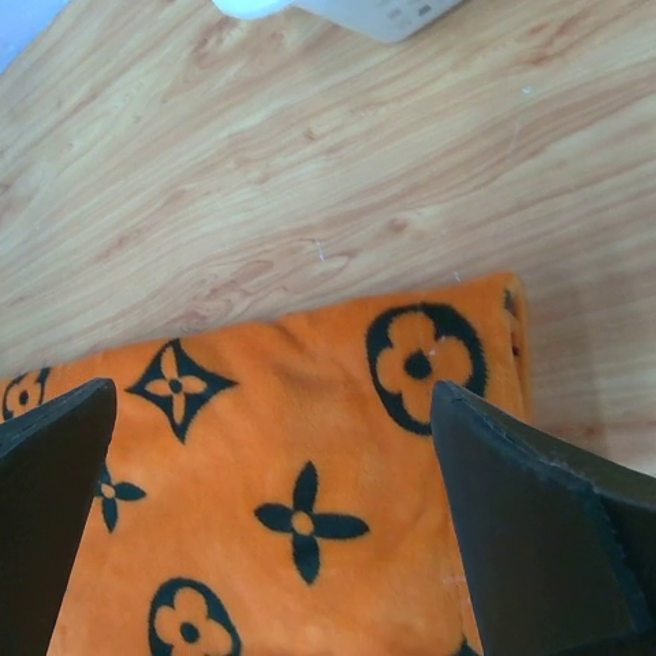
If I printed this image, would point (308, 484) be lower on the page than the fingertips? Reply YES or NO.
YES.
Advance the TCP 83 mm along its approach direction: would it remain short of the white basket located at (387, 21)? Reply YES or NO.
YES.
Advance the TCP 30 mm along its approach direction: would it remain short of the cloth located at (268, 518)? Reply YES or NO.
NO.
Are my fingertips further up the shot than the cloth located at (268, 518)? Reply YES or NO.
YES.
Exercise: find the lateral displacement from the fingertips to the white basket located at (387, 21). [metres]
0.051 right
